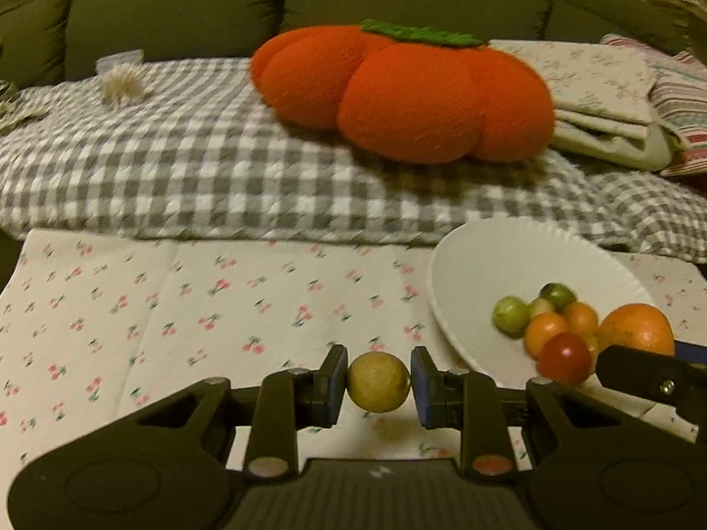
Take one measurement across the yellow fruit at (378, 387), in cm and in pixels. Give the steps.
Real size ≈ 2.6 cm
Opposite edges: (378, 351), (378, 414)
Size in the image = 414 − 351 = 63 px
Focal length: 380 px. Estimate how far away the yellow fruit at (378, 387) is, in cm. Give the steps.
Distance from the camera = focal length × real size / size in the image = 380 × 2.6 / 63 = 15.7 cm
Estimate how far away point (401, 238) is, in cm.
33.3
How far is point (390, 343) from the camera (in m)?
0.26
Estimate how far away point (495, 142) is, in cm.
33.7
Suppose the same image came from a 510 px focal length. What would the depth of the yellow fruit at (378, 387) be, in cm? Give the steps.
Distance from the camera = focal length × real size / size in the image = 510 × 2.6 / 63 = 21.0 cm
